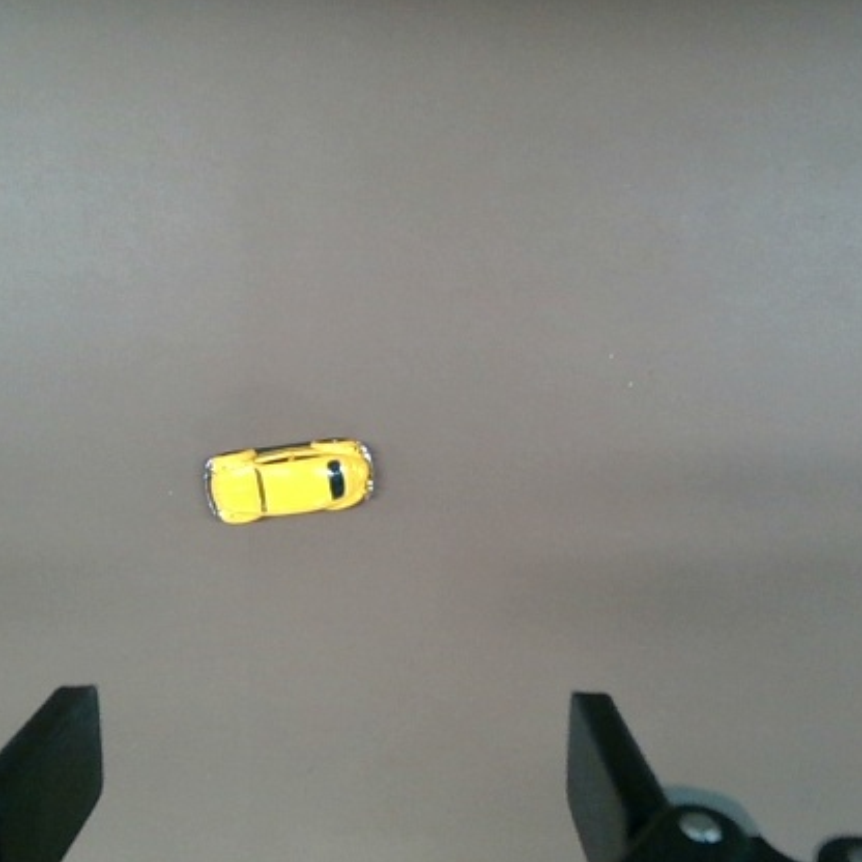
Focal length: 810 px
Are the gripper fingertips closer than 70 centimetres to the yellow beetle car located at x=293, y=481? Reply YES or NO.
YES
